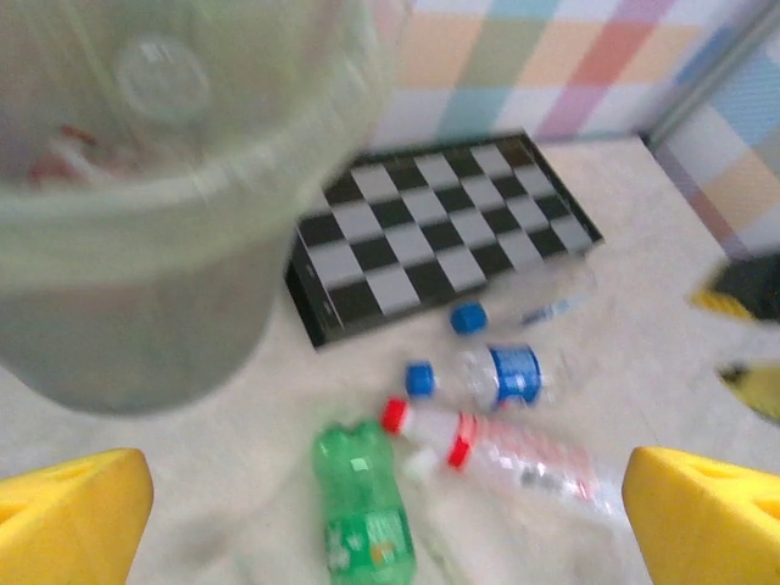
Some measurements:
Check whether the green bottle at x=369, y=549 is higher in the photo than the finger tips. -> no
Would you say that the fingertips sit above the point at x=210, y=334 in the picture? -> no
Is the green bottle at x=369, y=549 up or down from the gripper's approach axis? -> down
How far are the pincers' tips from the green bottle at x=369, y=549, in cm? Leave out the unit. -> 25.6
